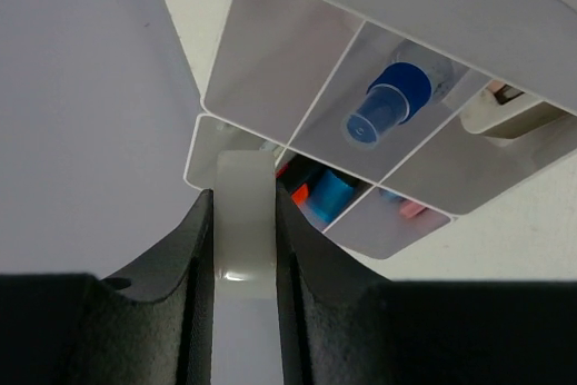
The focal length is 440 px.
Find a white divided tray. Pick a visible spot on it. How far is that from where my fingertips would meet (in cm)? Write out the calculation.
Where the fingertips would meet: pixel (248, 193), depth: about 14.9 cm
White divided tray: pixel (321, 13), depth: about 27.4 cm
Ahead = object depth - fingertip depth = 27.4 - 14.9 = 12.5 cm
Right of the fingertips: about 4.5 cm
Down from the fingertips: about -9.7 cm
Straight-line distance = sqrt(ahead^2 + right^2 + down^2) = sqrt(12.5^2 + 4.5^2 + (-9.7)^2) = 16.4 cm
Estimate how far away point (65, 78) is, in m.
0.431
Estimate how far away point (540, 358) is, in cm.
3.1
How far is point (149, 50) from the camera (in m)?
0.491
